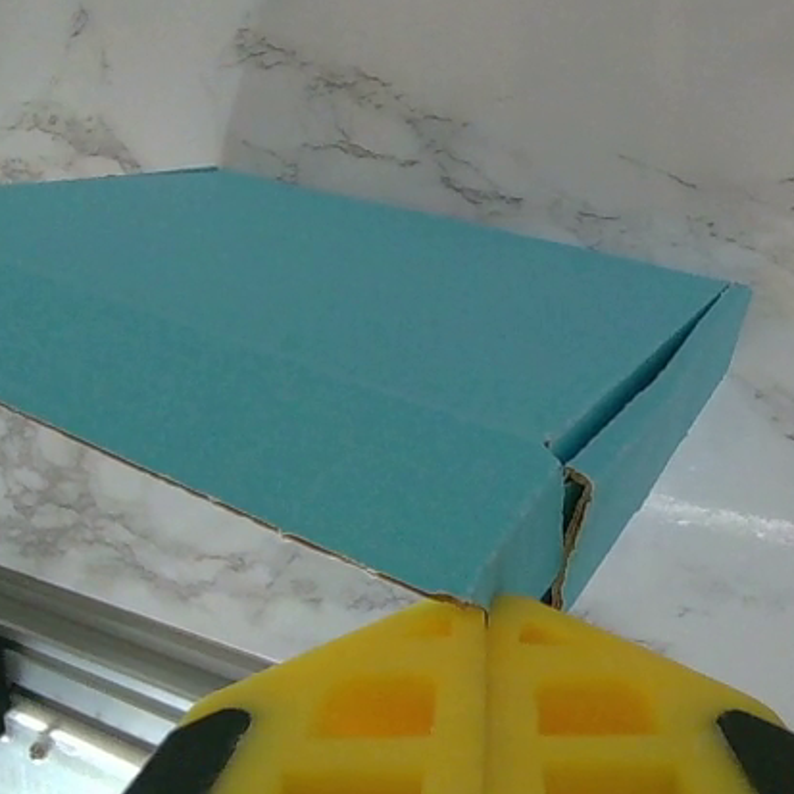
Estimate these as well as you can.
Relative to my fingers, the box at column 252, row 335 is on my left.
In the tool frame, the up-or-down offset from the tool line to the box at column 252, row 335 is 1.7 centimetres up.
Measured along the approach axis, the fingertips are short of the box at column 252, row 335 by 5.1 centimetres.
